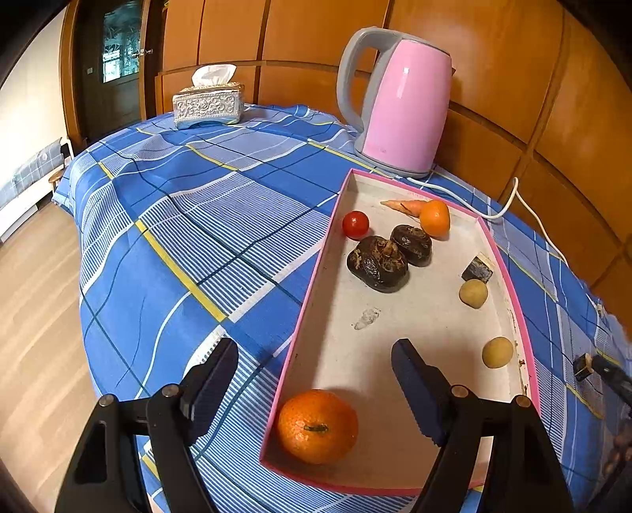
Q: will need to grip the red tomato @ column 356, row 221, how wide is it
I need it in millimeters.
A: 25
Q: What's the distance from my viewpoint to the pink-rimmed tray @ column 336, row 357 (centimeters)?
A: 15
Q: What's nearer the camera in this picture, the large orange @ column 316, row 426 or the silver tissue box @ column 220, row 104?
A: large orange
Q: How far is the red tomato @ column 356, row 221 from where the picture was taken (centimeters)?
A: 21
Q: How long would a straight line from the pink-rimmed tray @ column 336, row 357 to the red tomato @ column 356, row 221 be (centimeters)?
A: 12
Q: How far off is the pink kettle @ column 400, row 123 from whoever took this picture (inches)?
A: 12
